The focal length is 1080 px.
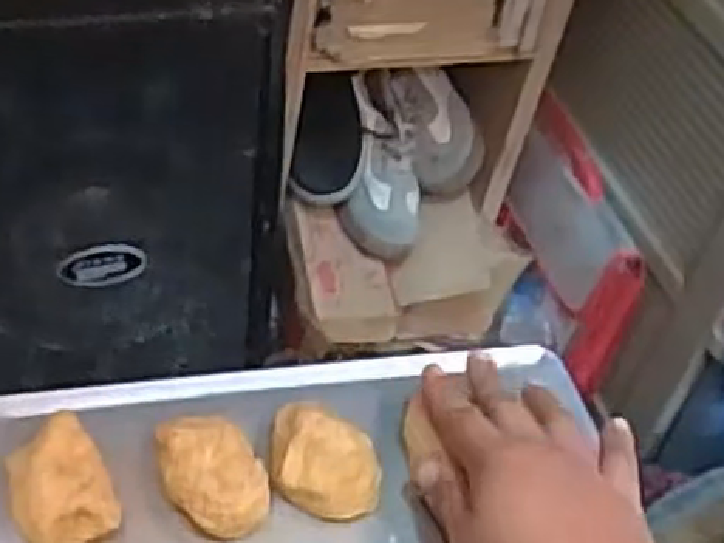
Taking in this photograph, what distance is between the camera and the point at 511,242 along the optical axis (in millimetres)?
1065

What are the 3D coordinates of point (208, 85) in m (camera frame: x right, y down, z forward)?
(-0.110, -0.133, 0.760)

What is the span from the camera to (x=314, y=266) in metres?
0.941

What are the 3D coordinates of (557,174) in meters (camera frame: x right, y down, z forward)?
(0.173, -0.089, 1.002)

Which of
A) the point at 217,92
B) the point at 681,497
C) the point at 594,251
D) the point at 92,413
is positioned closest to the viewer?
the point at 92,413

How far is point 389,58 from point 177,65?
0.189m

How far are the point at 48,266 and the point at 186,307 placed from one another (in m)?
0.125

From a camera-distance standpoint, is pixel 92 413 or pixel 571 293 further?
pixel 571 293

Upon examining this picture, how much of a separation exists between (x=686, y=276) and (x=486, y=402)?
465 millimetres

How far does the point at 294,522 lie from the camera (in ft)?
1.681

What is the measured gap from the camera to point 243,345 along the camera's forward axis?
922 millimetres

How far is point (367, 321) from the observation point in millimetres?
967

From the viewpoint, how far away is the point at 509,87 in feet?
3.208

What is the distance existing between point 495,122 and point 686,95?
17.1 cm

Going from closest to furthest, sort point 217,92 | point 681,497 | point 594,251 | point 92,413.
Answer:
point 92,413 → point 217,92 → point 681,497 → point 594,251

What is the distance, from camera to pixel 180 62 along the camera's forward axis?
743 millimetres

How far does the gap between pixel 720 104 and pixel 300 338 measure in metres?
0.378

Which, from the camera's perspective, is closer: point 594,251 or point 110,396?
point 110,396

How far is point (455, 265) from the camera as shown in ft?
3.323

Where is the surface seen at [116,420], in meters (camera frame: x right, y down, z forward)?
(-0.120, 0.073, 0.523)

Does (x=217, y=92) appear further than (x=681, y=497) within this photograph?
No

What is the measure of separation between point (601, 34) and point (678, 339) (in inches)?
10.84

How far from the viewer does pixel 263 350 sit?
3.075 feet
